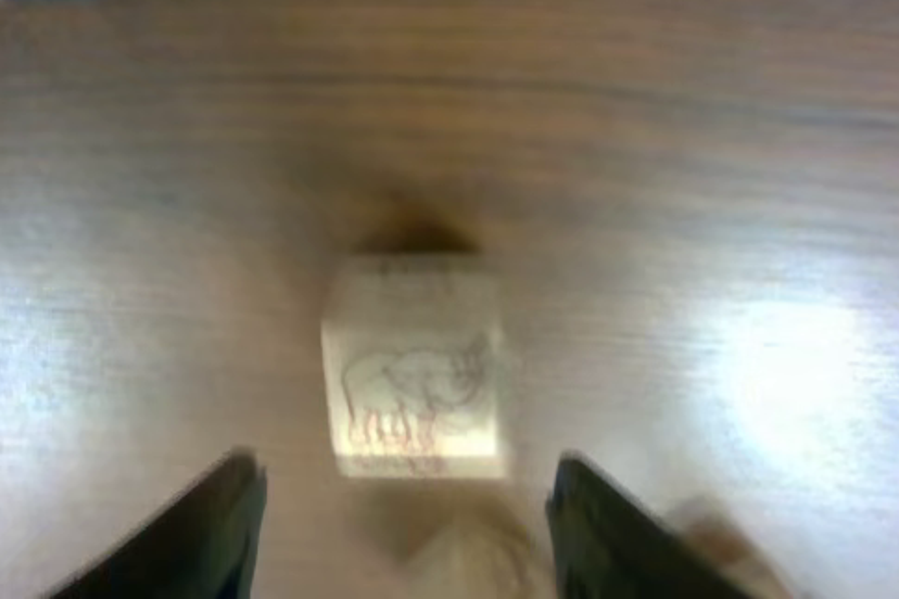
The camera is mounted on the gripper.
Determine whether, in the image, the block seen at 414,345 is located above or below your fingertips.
above
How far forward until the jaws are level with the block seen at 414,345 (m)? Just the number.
0.021
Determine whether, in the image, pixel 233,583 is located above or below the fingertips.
below
